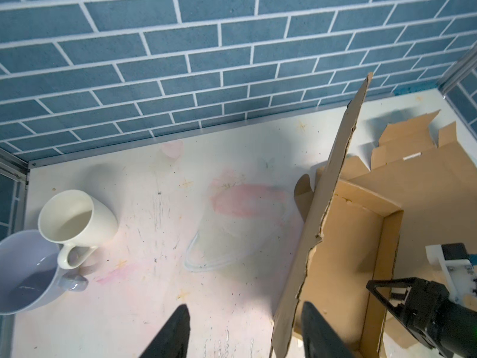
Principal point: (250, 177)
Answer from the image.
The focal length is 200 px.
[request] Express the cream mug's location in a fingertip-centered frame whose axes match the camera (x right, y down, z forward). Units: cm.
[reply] (-31.3, -0.5, 28.5)
